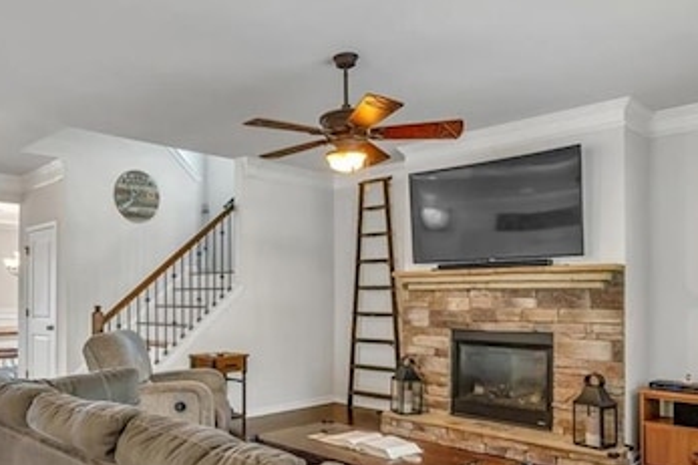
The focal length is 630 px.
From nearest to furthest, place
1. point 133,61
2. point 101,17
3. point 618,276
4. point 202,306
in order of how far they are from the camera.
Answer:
point 101,17, point 133,61, point 618,276, point 202,306

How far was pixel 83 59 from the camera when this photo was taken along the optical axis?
360cm

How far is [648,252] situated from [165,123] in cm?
384

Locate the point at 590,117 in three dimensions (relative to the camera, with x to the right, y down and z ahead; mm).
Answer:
(1699, -799, 5143)

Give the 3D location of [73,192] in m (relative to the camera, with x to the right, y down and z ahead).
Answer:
(-2.90, -0.44, 6.32)

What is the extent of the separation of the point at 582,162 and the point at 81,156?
183 inches

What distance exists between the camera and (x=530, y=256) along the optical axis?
517 cm

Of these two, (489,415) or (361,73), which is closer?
(361,73)

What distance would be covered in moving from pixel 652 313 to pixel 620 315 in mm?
521

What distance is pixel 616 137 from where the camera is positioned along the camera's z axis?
507 centimetres

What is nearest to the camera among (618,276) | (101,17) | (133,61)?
(101,17)

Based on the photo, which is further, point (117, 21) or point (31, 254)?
point (31, 254)

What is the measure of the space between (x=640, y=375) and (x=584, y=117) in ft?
6.40

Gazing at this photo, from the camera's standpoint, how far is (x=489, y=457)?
3.42 metres

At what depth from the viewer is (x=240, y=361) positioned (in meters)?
5.79

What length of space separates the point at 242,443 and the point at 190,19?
2382 millimetres

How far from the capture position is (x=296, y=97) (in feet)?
14.7

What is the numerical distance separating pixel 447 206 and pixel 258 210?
1952mm

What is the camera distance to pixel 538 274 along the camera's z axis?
5.11 meters

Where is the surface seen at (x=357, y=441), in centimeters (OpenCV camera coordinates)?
(4, 116, 344)

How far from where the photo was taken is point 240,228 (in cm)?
632

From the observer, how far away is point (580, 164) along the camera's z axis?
196 inches

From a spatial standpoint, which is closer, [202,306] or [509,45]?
[509,45]
